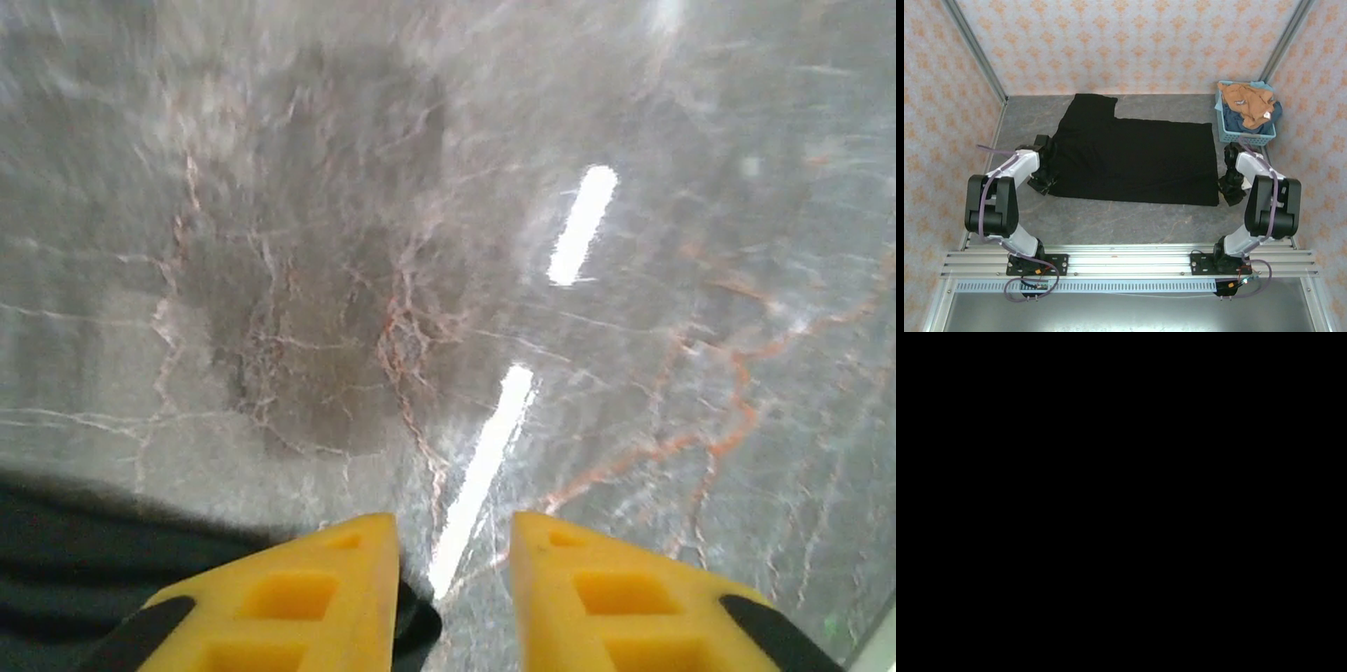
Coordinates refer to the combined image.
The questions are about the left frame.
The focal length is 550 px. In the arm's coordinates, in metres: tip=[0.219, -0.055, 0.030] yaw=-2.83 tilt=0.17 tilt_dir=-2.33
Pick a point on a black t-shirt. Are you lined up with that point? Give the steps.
Black t-shirt: pixel (84, 562)
Where the gripper would land: (440, 464)
Offset right in the picture ≈ -0.068 m
Offset up in the picture ≈ -0.011 m
Picture right, in the arm's axes = (cos(yaw), sin(yaw)) = (cos(-2.83), sin(-2.83)) = (-0.952, -0.307)
Picture up, in the arm's axes = (-sin(yaw), cos(yaw)) = (0.307, -0.952)
Move = offset right × picture right + offset up × picture up = -0.068 × (-0.952, -0.307) + (-0.011) × (0.307, -0.952) = (0.061, 0.031) m
Goal = tip + move = (0.219, -0.055) + (0.061, 0.031) = (0.280, -0.024) m
Distance to move = √(0.061² + 0.031²) = 0.068 m
Lined up (within 0.02 m)? 0.068 ≥ 0.02, so no
